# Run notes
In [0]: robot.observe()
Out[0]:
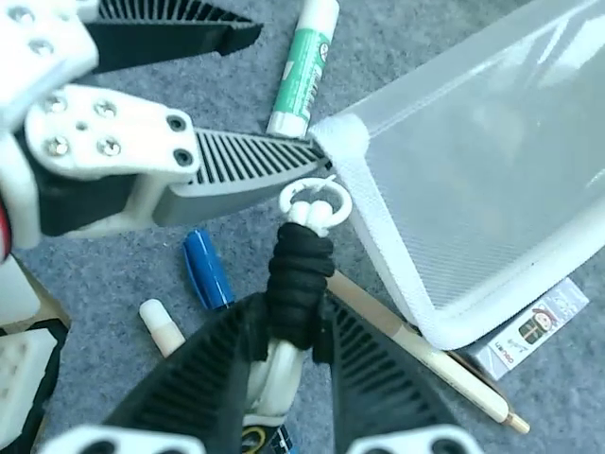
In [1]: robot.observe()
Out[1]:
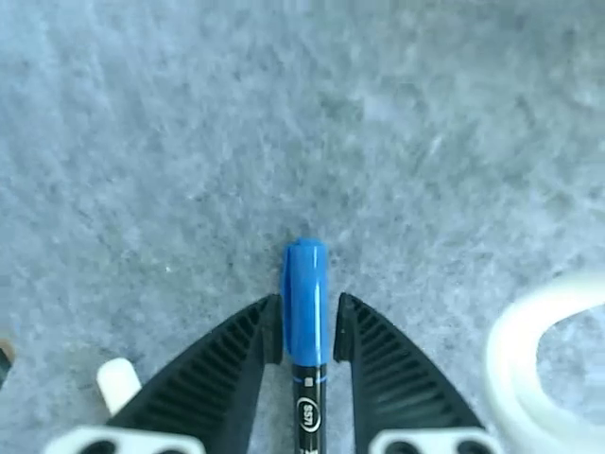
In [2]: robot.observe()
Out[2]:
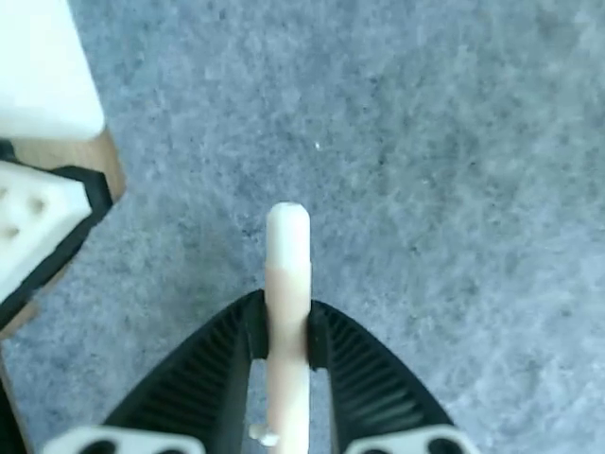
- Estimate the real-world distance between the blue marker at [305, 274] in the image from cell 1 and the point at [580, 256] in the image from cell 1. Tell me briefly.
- Roughly 3.8 inches in a straight line.
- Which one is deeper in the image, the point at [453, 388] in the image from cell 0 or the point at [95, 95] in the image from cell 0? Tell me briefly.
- The point at [453, 388] in the image from cell 0 is more distant.
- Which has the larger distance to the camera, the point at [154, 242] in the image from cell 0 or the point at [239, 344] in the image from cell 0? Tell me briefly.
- I'd go with the point at [154, 242] in the image from cell 0.
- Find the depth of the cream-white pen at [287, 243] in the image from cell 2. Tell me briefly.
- Close to 4.5 inches.
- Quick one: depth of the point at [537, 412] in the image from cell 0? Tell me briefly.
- Roughly 8.2 inches.
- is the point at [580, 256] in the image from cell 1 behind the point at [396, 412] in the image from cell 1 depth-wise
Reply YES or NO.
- YES.
